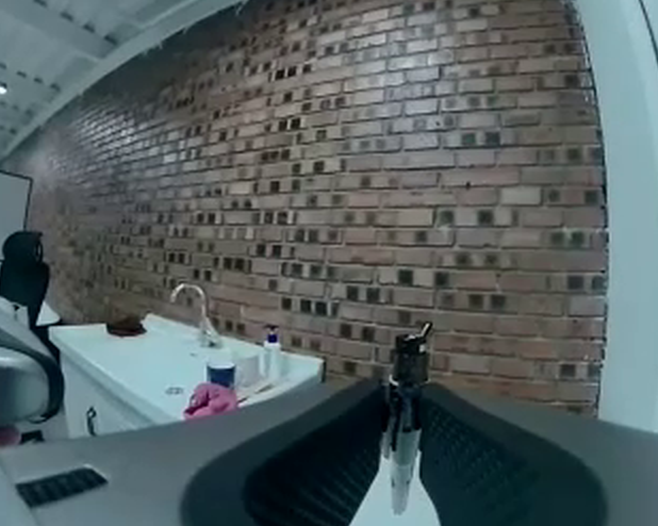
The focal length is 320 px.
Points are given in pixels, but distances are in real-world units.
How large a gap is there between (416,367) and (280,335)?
0.62 m

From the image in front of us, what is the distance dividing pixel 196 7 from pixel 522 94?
187.5 centimetres

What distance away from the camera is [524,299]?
2.483 ft

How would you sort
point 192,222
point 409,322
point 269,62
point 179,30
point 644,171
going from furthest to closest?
1. point 179,30
2. point 192,222
3. point 269,62
4. point 409,322
5. point 644,171

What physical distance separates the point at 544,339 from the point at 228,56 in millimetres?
1761

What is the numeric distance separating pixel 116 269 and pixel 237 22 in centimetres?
149.2

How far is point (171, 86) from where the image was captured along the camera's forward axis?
1645mm

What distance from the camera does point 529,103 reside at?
739mm

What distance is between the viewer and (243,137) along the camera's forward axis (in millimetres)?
1298

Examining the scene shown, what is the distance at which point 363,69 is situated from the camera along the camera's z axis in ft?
3.35

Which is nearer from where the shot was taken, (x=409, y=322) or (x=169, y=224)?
(x=409, y=322)

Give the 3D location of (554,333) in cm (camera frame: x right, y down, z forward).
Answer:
(58.4, 20.4, 71.4)

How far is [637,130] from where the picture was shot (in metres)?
0.42

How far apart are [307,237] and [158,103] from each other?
1.36 metres

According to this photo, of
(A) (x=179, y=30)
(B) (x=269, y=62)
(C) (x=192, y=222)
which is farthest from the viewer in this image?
(A) (x=179, y=30)

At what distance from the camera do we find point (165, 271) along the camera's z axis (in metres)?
1.53

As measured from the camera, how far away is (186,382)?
94.1cm

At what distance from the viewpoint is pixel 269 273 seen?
3.912ft

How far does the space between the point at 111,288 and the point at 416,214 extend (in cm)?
180.5

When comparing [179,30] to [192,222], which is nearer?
[192,222]

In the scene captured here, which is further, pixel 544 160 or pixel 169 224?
pixel 169 224

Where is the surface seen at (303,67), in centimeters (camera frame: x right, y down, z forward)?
(-13.1, -76.8, 116.1)

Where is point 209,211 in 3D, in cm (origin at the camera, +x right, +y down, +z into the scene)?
(-51.2, -20.8, 137.5)
